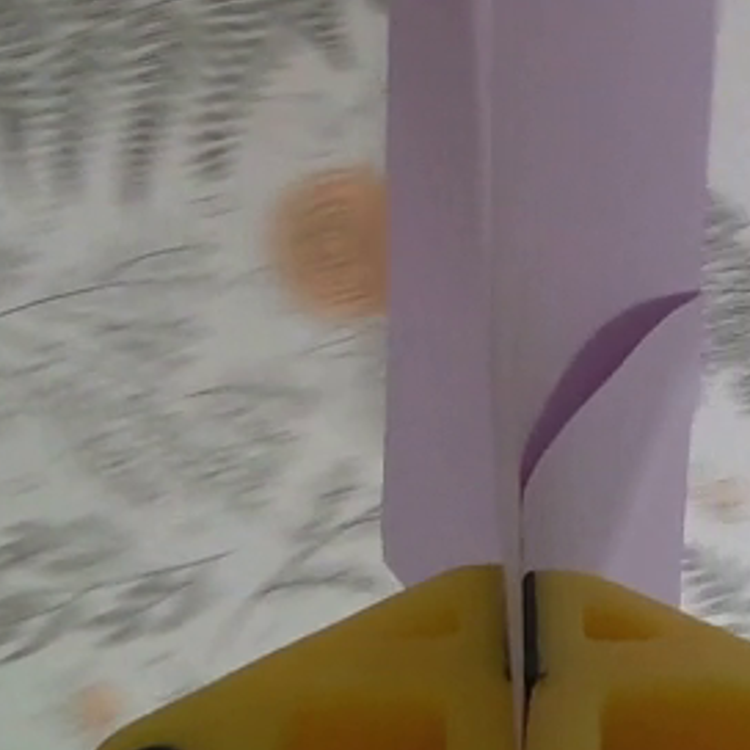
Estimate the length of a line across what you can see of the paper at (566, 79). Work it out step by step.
True size ~ 8.3 cm
Opposite edges: (388, 78), (708, 81)
Apparent size = sqrt((708 - 388)**2 + (81 - 78)**2) = 320 px
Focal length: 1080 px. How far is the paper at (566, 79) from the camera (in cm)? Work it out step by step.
Depth = focal length * true size / apparent size = 1080 * 8.3 / 320 = 28.0 cm
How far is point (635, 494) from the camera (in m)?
0.28
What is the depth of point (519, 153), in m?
0.28
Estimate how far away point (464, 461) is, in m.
0.28
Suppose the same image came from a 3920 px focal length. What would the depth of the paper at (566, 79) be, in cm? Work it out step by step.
Depth = focal length * true size / apparent size = 3920 * 8.3 / 320 = 101.7 cm
